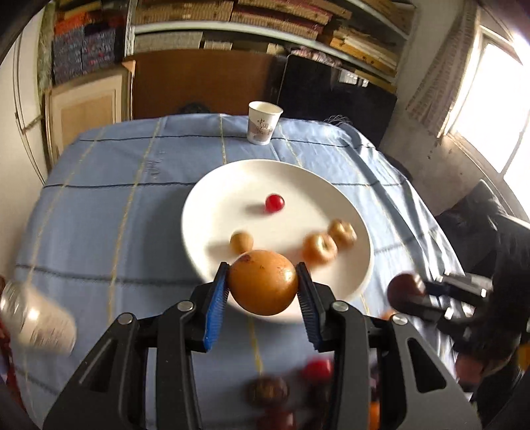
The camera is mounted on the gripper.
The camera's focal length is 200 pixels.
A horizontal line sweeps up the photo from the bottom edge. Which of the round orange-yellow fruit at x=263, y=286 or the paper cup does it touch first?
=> the round orange-yellow fruit
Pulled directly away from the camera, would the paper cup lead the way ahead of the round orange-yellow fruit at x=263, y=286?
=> yes
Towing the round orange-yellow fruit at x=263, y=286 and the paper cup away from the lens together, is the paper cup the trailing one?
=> no
